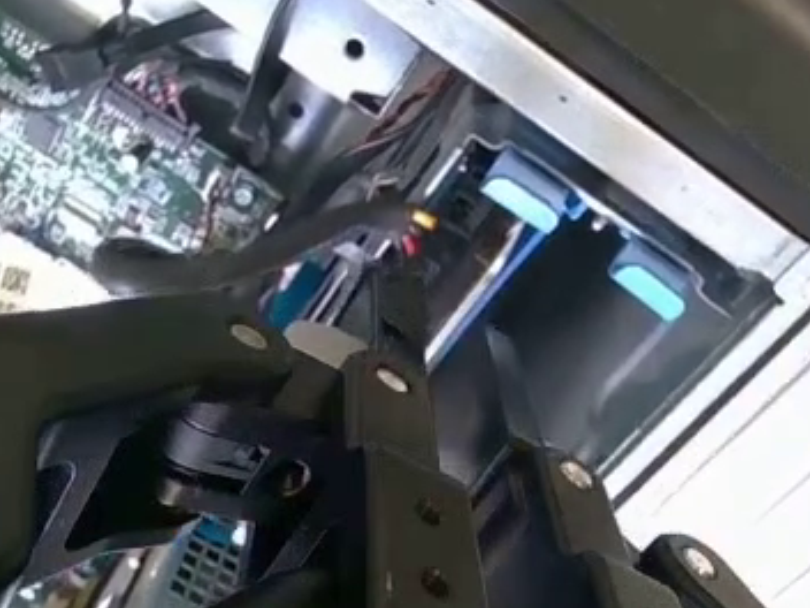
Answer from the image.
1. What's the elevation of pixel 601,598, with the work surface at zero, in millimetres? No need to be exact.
259 mm
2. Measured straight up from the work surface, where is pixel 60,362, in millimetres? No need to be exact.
254 mm
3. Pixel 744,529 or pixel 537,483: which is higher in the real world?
pixel 537,483
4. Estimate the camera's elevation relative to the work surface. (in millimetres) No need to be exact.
328 mm
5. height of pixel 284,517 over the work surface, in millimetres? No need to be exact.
244 mm
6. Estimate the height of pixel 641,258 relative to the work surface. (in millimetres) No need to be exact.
154 mm
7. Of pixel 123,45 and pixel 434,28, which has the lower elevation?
pixel 123,45
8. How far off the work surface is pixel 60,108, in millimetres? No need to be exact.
15 mm
